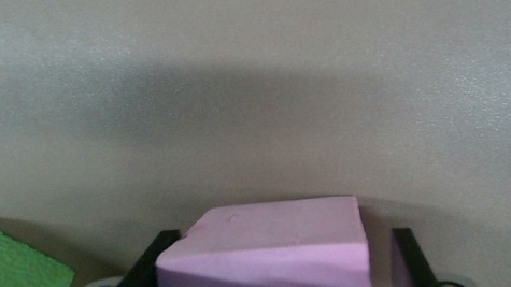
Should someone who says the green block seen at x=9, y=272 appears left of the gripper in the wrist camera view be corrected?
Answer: no
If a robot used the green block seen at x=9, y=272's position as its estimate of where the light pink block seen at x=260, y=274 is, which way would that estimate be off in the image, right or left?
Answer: left
